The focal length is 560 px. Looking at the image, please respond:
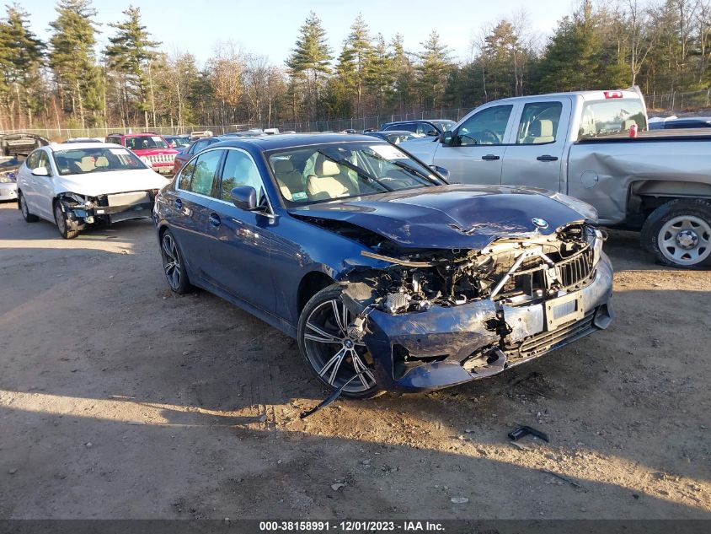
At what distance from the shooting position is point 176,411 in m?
4.03

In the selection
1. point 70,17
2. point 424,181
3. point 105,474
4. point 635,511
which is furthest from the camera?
point 70,17

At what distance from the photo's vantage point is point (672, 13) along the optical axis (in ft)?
161

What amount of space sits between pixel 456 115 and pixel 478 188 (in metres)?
45.7

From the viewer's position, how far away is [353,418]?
378 centimetres

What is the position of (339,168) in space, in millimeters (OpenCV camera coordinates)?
(-148, -884, 5035)

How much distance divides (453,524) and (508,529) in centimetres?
26

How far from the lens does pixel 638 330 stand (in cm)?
494

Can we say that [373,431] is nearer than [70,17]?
Yes

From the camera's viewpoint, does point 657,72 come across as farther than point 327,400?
Yes

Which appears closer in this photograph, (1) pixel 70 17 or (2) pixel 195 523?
(2) pixel 195 523

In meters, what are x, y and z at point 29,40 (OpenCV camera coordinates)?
(-34.35, -23.91, 59.24)

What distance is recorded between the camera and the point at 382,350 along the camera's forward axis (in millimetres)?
3430

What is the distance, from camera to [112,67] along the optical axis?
64.2m

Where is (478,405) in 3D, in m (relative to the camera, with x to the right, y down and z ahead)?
(0.83, 0.94, 3.82)

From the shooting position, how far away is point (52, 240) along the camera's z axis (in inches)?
432

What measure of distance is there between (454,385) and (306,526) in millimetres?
1403

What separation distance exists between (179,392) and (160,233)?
316 cm

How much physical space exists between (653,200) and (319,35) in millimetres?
65041

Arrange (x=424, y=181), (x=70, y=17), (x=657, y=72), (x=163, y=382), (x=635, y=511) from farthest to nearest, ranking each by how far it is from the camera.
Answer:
(x=70, y=17)
(x=657, y=72)
(x=424, y=181)
(x=163, y=382)
(x=635, y=511)

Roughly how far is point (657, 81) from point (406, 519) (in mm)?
55295

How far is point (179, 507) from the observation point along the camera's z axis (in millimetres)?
2985

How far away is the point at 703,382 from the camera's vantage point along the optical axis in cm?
396
